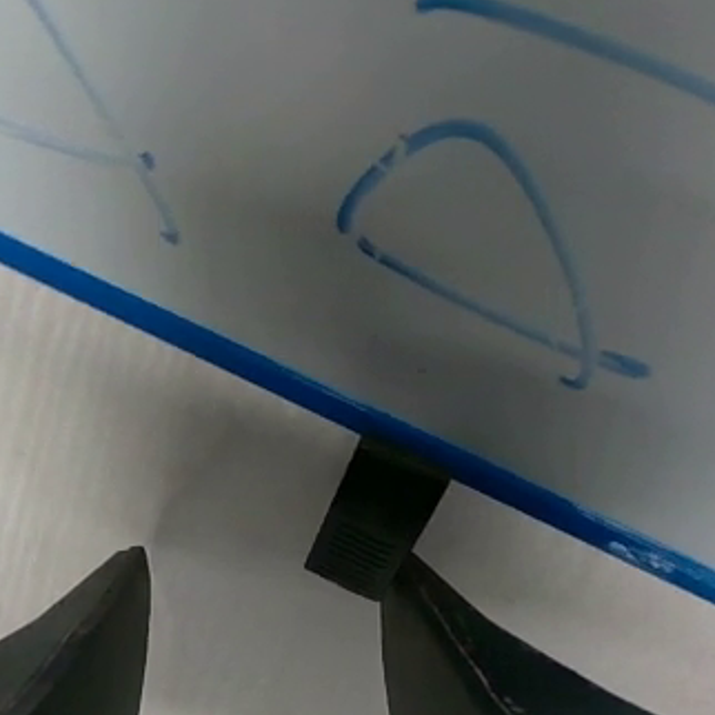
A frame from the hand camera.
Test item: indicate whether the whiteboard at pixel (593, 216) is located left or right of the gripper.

right

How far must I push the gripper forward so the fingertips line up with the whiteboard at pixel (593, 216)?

That'd be 1.5 in.

